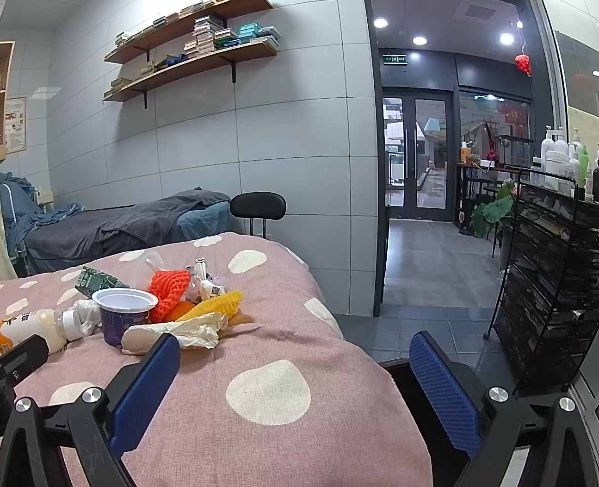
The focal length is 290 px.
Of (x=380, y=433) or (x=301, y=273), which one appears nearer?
(x=380, y=433)

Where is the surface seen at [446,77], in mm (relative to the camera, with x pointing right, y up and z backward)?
(2260, 2601, -3427)

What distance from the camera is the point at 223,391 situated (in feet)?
0.65

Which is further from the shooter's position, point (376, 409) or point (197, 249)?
point (197, 249)

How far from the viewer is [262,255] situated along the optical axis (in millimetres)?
504

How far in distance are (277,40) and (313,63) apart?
0.24 metres

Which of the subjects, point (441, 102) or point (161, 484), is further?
point (441, 102)

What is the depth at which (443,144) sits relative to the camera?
3.82 meters

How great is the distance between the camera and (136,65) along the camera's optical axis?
4.796 ft

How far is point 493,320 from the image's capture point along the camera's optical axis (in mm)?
1182

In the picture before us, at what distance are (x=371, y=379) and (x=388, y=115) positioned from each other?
4.42 meters

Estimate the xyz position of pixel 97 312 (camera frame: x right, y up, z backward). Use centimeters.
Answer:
(-29.0, -9.6, -32.5)

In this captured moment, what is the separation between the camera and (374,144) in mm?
1277

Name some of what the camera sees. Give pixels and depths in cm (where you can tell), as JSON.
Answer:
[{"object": "black bin", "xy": [424, 401]}, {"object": "black wire rack", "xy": [563, 281]}, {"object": "black chair", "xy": [258, 207], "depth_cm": 137.3}]

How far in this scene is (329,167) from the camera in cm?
137.4

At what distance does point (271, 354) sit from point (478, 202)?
4311mm

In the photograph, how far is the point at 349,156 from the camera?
1329 mm

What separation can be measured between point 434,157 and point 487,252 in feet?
6.04
